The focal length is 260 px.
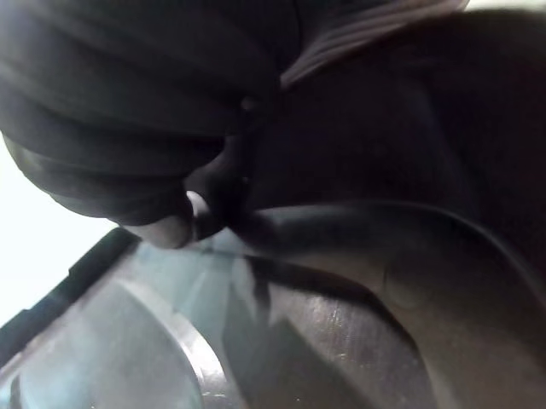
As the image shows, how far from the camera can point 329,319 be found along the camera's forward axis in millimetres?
80

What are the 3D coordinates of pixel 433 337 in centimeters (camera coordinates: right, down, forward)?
(4.3, 3.1, 6.7)

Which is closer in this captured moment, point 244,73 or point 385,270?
point 244,73

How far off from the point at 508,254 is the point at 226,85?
0.09m

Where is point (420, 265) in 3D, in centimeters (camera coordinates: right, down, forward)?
(4.7, 1.5, 8.0)

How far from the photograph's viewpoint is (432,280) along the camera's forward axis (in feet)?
0.25

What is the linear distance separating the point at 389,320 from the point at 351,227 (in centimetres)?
3.3

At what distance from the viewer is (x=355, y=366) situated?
2.74 inches

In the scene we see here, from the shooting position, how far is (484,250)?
0.255 ft

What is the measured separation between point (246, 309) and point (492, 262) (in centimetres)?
7.9

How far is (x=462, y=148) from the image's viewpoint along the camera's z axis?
0.285 ft

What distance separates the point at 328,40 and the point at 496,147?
65 mm

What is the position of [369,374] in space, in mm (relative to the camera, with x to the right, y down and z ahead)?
(26, 41, 67)

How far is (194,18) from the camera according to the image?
4.2 centimetres

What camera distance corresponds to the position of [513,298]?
2.61 inches

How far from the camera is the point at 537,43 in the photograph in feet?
0.23

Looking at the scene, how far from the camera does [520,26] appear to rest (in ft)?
0.23

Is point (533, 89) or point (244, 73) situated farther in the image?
point (533, 89)

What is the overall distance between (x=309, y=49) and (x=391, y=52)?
0.04m

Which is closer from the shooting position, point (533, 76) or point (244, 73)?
point (244, 73)

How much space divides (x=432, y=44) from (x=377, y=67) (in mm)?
17
